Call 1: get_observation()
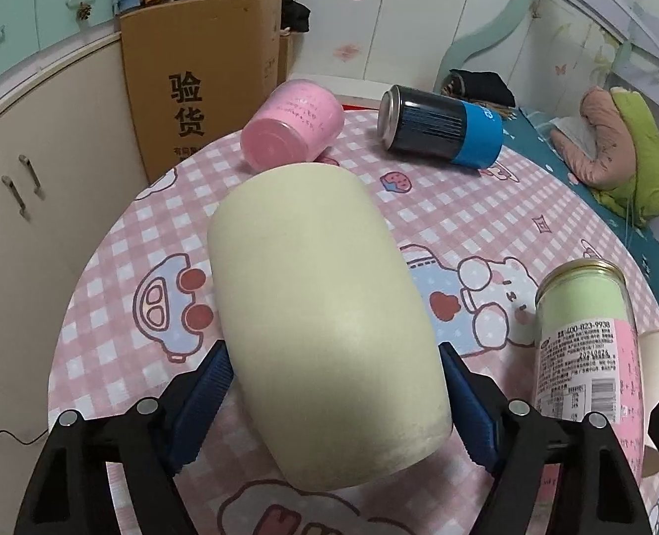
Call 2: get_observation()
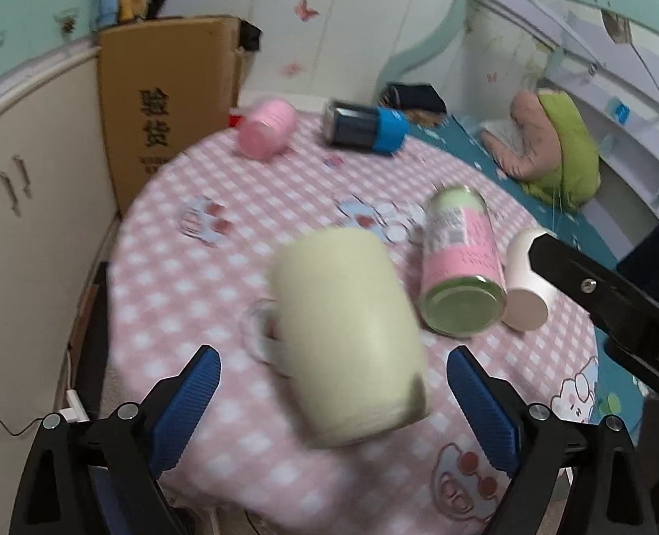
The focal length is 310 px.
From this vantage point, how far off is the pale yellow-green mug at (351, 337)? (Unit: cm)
13.3 centimetres.
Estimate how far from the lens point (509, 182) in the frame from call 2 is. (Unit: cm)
126.2 centimetres.
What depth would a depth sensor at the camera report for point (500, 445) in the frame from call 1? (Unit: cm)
6.0 centimetres.
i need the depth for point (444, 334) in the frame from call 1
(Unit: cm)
15.9 centimetres.
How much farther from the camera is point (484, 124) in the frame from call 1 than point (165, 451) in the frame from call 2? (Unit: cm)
16.1 centimetres.
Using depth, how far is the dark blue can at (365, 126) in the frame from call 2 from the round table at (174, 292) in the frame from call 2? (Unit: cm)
31.2 centimetres.
